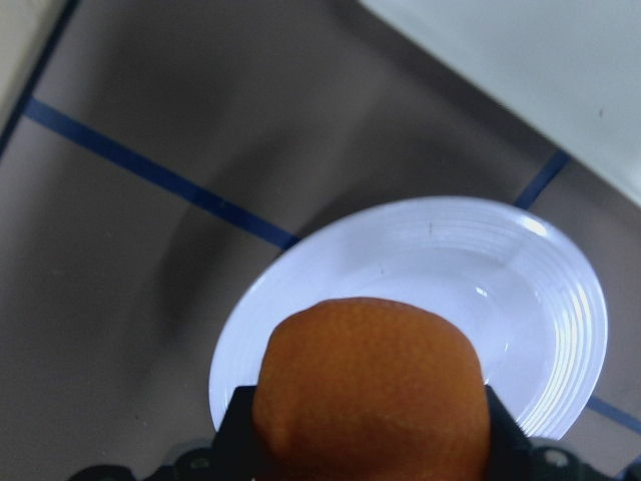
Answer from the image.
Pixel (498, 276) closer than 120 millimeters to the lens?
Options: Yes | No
No
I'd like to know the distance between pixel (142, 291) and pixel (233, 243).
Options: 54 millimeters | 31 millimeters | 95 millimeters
54 millimeters
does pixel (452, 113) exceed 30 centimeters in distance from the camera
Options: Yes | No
No
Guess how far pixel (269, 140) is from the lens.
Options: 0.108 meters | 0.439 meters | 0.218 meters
0.218 meters
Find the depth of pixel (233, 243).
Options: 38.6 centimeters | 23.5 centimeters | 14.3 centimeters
23.5 centimeters
